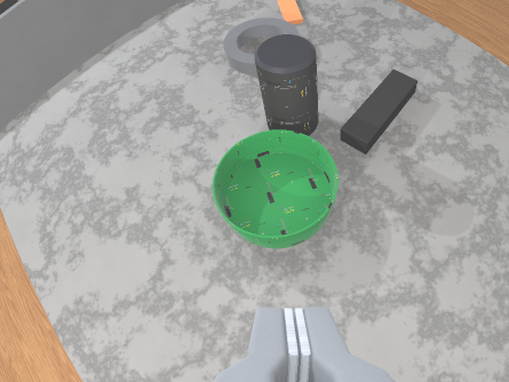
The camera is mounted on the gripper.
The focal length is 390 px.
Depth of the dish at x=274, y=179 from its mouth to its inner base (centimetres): 3.7
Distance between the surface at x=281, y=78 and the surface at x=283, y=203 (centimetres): 13.8
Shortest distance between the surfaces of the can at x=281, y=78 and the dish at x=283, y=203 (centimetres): 1.4
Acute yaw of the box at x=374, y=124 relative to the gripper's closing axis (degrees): 50
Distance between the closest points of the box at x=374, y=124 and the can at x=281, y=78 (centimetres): 3.4
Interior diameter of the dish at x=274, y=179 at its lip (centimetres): 13.1
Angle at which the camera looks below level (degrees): 58
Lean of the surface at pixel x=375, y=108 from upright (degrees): 90
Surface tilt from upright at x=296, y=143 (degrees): 7
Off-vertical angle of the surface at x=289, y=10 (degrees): 89
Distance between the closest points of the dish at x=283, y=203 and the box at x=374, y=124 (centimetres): 4.5
